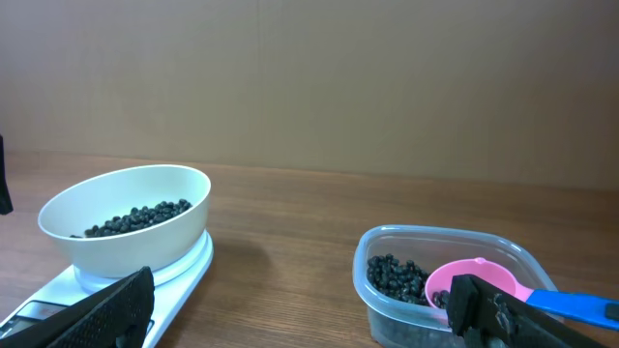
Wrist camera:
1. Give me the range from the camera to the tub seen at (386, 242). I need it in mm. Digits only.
326
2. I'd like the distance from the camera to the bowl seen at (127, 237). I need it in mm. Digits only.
272
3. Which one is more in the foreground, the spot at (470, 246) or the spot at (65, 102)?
spot at (470, 246)
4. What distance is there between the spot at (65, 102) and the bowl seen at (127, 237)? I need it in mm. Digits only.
624
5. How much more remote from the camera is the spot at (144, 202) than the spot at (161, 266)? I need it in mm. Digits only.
100
